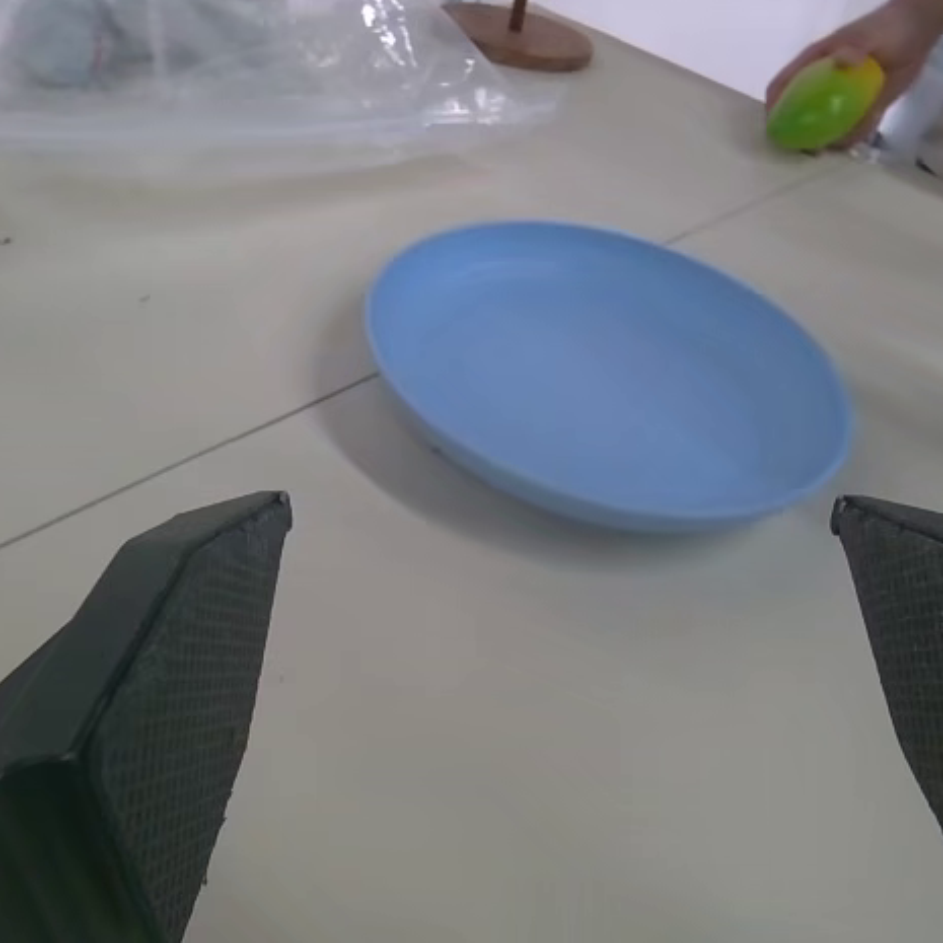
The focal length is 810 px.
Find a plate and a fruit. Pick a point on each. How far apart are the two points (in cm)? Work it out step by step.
Plate: at (607, 370), depth ≈ 33.1 cm
Fruit: at (828, 102), depth ≈ 59.4 cm
Gap across the image ≈ 30.8 cm
Depth gap = 59.4 - 33.1 = 26.3 cm
Total distance = √(gap across the image² + depth gap²) = √(30.8² + 26.3²) = 40.5 cm
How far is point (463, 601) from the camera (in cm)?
23.5
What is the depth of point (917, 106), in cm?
63.8
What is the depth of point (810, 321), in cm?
40.9
